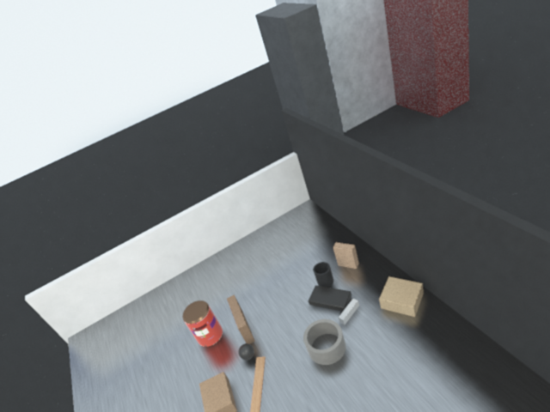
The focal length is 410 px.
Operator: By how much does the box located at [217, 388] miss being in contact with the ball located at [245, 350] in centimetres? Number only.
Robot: 5.4
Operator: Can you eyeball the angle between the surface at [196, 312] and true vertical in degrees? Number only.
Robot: 90
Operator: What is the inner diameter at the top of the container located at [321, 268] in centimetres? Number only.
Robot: 4.1
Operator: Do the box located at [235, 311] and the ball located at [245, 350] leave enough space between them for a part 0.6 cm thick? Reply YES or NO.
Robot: YES
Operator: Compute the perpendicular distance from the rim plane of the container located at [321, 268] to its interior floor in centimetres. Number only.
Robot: 5.1
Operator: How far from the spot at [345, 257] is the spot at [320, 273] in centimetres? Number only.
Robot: 8.2
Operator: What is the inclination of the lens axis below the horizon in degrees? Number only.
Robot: 35
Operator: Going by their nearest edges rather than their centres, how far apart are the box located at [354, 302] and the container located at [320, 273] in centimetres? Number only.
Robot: 9.4
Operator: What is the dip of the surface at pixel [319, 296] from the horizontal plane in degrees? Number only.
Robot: 0
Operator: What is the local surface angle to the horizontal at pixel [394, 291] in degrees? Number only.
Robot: 0
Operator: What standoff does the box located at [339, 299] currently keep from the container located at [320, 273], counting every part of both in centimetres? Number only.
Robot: 0.8
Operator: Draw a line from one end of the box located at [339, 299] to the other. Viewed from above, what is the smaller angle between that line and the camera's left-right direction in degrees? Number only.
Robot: 26
